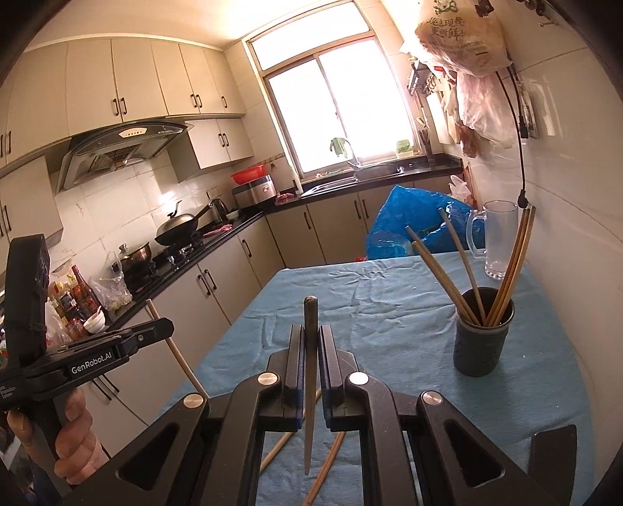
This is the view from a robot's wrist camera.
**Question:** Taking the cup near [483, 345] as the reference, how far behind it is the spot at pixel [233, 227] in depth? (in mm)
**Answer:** Estimated 1388 millimetres.

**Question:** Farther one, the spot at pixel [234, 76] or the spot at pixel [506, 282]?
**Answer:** The more distant is the spot at pixel [234, 76].

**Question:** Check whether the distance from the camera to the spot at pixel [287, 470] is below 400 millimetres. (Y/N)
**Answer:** Y.

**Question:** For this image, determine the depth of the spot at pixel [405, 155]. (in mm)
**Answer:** Approximately 1687 millimetres.

